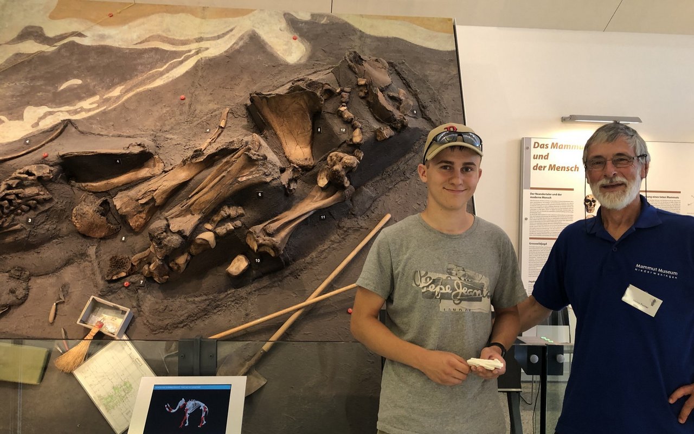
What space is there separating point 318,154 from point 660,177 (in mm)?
2928

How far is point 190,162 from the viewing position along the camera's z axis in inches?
125

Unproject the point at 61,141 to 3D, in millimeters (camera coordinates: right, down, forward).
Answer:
(-2282, -605, 3326)

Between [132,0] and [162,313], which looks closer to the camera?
[162,313]

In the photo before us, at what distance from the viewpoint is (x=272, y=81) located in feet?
11.4

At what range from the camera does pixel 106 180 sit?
3.28 m

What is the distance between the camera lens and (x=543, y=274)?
165 cm

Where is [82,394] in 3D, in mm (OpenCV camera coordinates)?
(-1045, 699, 1643)

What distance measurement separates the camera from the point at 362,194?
331 centimetres

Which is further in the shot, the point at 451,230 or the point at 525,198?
the point at 525,198

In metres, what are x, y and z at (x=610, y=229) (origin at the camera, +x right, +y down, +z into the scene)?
(0.96, 0.04, 1.51)

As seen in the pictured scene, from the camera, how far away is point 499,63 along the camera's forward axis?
11.9 feet

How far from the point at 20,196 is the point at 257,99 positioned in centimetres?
191

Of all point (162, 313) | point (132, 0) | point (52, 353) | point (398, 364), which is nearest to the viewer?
point (398, 364)

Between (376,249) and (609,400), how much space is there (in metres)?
0.91

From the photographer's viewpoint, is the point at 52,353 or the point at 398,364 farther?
the point at 52,353

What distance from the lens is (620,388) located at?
136cm

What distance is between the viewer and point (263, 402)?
1635 millimetres

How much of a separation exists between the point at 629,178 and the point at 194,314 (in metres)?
2.75

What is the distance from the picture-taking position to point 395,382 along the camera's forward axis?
138 centimetres

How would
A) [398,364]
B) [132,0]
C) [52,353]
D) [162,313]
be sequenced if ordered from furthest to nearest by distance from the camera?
1. [132,0]
2. [162,313]
3. [52,353]
4. [398,364]

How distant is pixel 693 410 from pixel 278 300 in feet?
7.81

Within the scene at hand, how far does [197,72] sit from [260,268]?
1.75 meters
